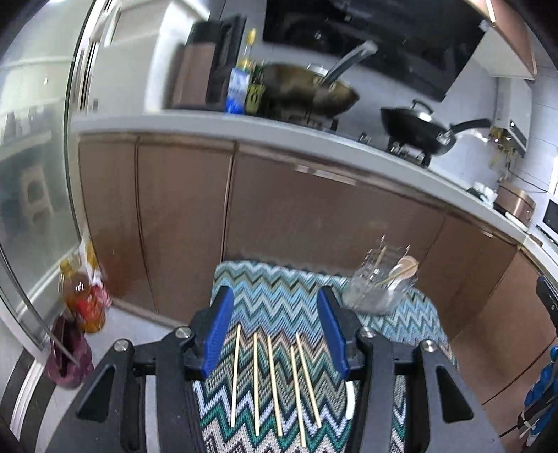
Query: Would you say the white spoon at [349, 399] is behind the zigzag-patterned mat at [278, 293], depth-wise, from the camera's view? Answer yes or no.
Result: No
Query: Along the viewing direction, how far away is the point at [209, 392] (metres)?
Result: About 0.248 metres from the camera.
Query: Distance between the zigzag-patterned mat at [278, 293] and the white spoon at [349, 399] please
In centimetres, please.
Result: I get 28.1 centimetres.
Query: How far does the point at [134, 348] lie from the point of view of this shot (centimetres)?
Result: Approximately 6.5 centimetres.
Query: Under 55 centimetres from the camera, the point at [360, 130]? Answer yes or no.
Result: No
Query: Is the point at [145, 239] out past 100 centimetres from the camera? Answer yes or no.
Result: No
